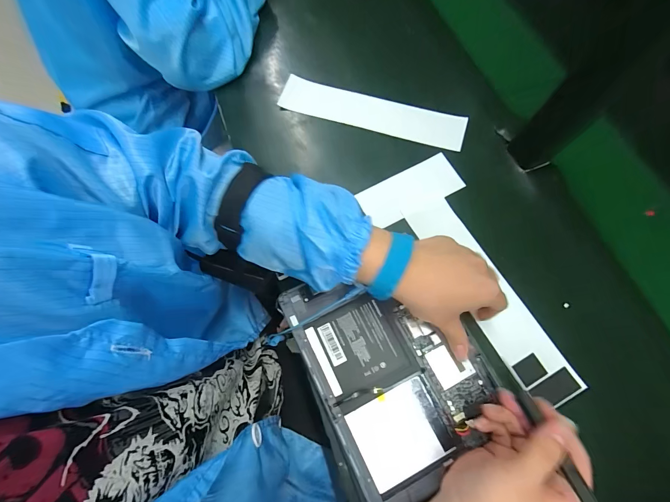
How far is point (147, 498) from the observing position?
170 mm

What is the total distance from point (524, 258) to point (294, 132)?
0.348m

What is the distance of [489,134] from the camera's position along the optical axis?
0.416m

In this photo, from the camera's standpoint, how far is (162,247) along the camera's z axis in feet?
0.720

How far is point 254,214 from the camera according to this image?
0.253m

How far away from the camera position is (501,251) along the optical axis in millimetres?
374

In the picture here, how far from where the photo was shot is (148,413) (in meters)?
0.188

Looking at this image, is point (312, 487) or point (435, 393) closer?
point (435, 393)

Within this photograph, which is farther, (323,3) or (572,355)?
(323,3)

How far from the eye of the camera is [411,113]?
1.401 ft

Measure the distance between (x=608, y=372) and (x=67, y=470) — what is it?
468 mm

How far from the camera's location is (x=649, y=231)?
39.4 cm

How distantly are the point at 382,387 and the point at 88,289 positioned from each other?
0.260 metres

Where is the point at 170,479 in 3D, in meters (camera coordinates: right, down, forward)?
(-0.103, 0.144, 0.189)

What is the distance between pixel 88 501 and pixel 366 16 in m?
0.620

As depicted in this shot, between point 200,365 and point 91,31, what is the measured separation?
23.18 inches

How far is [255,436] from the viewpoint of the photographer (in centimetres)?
28.4

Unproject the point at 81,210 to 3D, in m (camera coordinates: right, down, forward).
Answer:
(-0.148, -0.024, 0.176)

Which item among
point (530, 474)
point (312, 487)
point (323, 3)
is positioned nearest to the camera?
point (530, 474)

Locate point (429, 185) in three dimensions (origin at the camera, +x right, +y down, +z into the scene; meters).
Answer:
(0.123, -0.085, 0.391)

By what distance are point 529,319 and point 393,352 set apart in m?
0.161

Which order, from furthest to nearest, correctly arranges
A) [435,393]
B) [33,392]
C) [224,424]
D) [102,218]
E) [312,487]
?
[312,487] > [435,393] > [224,424] > [102,218] > [33,392]

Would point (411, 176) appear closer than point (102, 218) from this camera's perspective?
No
